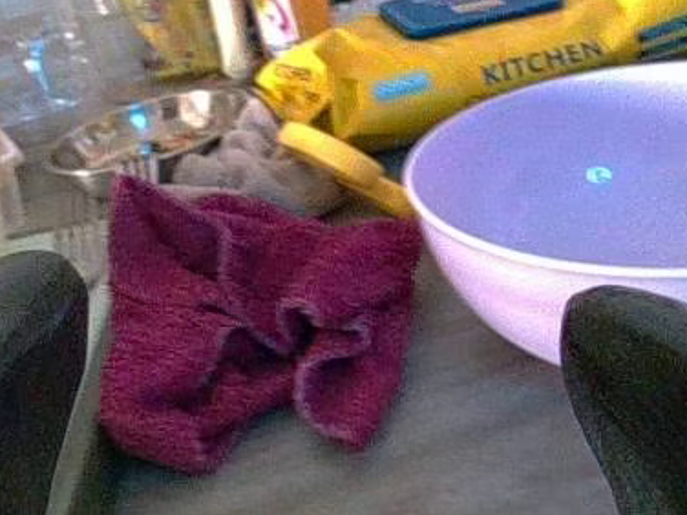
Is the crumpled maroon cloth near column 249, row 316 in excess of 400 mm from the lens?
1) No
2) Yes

1) No

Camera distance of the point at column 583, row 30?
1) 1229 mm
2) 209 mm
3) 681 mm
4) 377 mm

4) 377 mm

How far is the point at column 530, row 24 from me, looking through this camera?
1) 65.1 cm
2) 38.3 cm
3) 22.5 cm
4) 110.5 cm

2) 38.3 cm

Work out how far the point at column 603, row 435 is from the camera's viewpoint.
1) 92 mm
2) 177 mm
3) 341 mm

1) 92 mm

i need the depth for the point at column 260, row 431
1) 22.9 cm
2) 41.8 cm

1) 22.9 cm

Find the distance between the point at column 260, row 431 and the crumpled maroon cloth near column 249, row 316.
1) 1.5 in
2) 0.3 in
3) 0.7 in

1) 1.5 in

